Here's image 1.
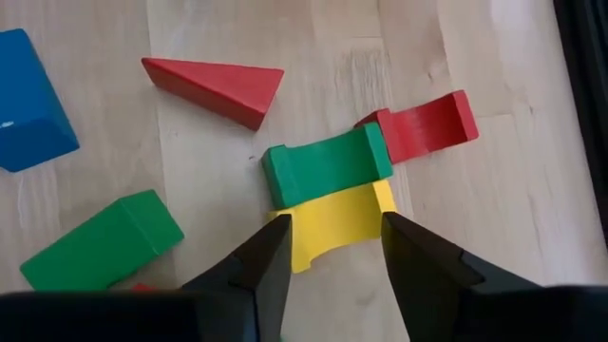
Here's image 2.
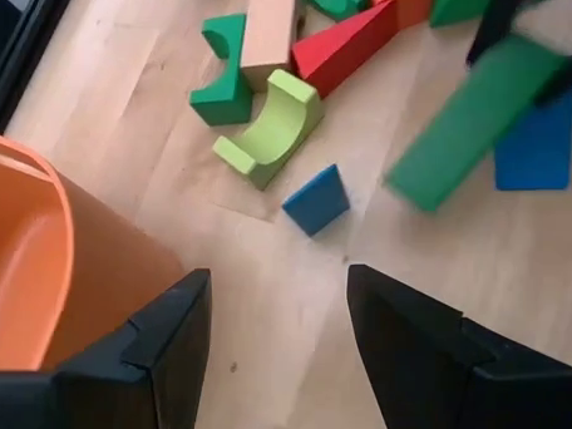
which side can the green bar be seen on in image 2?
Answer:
right
